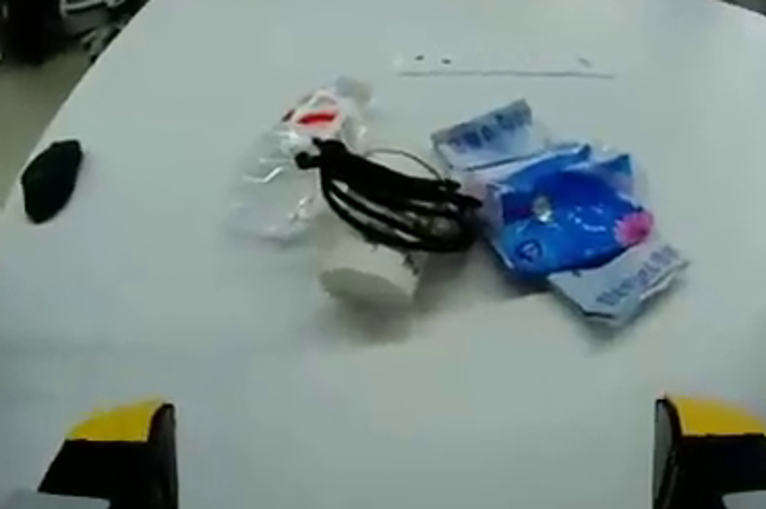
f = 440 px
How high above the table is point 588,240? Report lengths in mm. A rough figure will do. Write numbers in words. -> nineteen millimetres
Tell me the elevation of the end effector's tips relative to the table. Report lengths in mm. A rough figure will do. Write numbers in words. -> one hundred eighteen millimetres
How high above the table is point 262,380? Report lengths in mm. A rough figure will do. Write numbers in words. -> zero millimetres
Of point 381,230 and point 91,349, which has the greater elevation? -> point 381,230
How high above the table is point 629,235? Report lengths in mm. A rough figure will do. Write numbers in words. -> twenty millimetres
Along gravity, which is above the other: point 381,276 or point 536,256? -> point 381,276
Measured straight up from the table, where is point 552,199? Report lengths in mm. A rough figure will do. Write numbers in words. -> twenty-six millimetres
